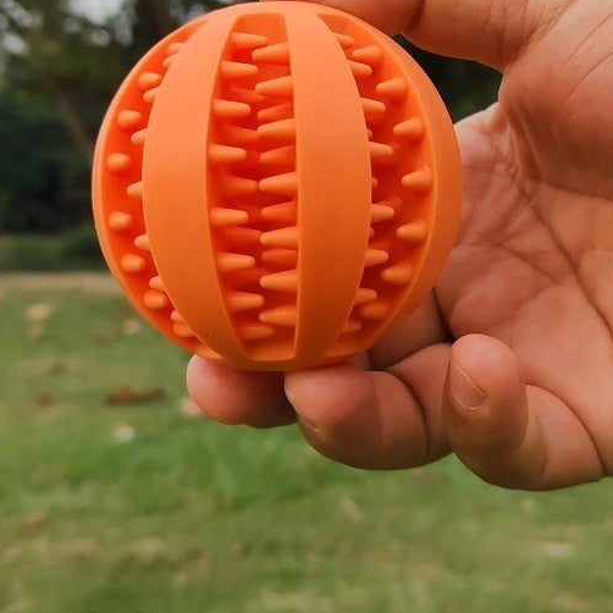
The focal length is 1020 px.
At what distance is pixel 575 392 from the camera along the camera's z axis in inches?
66.4

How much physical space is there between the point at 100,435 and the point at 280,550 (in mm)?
1061

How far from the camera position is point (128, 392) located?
12.4ft

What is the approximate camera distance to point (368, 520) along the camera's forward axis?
101 inches

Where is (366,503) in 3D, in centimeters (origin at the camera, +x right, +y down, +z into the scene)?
(16, 51, 267)

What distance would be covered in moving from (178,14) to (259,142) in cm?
650

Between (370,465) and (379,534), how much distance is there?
0.98m

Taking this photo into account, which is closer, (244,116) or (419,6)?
(244,116)

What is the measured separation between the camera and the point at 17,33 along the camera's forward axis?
7.00 meters

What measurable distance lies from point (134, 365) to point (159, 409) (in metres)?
0.90

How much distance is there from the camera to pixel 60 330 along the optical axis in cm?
556

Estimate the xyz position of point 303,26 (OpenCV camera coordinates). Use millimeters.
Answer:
(-4, -361, 1294)

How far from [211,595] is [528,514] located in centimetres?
87

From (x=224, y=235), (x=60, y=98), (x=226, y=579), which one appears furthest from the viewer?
(x=60, y=98)

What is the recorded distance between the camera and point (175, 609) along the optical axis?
2177mm

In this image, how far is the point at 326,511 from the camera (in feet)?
8.60

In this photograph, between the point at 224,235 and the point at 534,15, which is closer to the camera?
the point at 224,235

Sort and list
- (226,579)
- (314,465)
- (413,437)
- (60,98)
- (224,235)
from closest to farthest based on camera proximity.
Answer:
(224,235)
(413,437)
(226,579)
(314,465)
(60,98)

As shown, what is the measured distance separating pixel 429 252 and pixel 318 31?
32cm

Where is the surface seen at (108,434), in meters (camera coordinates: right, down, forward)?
(-0.63, 0.41, 3.31)

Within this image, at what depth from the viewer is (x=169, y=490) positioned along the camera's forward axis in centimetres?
275

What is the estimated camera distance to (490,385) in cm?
135

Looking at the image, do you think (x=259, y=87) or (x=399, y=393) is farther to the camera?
(x=399, y=393)
